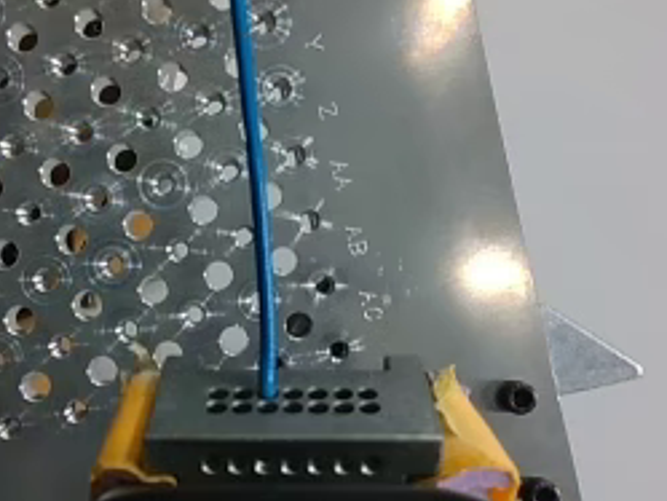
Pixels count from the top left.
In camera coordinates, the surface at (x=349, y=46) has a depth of 24.4 centimetres.
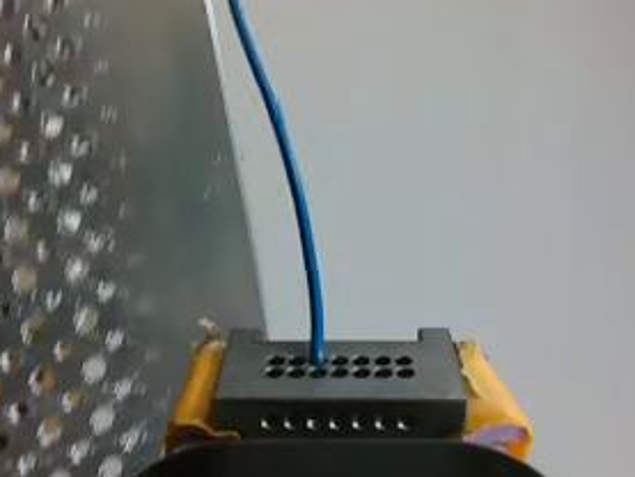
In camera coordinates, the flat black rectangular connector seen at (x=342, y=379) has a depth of 10.7 centimetres.
